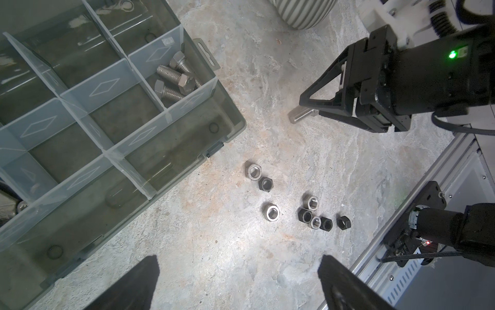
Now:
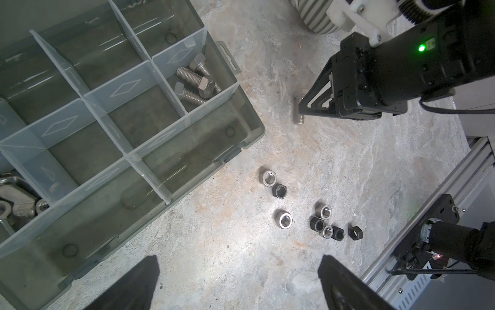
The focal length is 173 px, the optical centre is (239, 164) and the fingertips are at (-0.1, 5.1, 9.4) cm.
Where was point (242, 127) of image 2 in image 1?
[225, 123]
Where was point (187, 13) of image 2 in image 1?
[165, 13]
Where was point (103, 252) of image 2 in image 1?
[87, 250]
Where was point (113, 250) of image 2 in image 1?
[97, 247]
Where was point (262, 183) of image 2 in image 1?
[248, 177]
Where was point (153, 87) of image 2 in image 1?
[134, 87]
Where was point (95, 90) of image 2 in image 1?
[72, 89]
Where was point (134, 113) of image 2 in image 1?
[116, 113]
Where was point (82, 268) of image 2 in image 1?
[65, 266]
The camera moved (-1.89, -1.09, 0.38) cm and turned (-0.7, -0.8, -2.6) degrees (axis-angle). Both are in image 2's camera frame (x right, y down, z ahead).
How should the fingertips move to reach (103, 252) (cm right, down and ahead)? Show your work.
In image 1: (87, 250)
Lens distortion: small
Without the rotation = (87, 250) rotated by (0.7, 0.8, 2.6) degrees = (88, 240)
Disparity in x = 88 - 103 = -15 px
Pixels from centre = 88 - 239 = -151 px
Depth = (focal length * move right - pixels from centre * move ahead) / disparity = (173 * (-1.89) - (-151) * 0.38) / (-15) = (-326.97 - (-57.38)) / (-15) = -269.59 / (-15) = 18.0 cm
Right of the camera ~ -14.1 cm
Down from the camera ~ 8.5 cm
Offset = (right, down, depth) - fingertips = (-14.1, 8.5, 18.0) - (-0.1, 5.1, 9.4) = (-14.0, 3.4, 8.6) cm
Between the fingers? no
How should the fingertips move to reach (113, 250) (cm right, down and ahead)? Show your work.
In image 1: (97, 247)
Lens distortion: small
Without the rotation = (97, 247) rotated by (0.7, 0.8, 2.6) degrees = (98, 237)
Disparity in x = 98 - 113 = -15 px
Pixels from centre = 98 - 239 = -141 px
Depth = (focal length * move right - pixels from centre * move ahead) / disparity = (173 * (-1.89) - (-141) * 0.38) / (-15) = (-326.97 - (-53.58)) / (-15) = -273.39 / (-15) = 18.2 cm
Right of the camera ~ -13.2 cm
Down from the camera ~ 8.4 cm
Offset = (right, down, depth) - fingertips = (-13.2, 8.4, 18.2) - (-0.1, 5.1, 9.4) = (-13.1, 3.3, 8.8) cm
Between the fingers? no
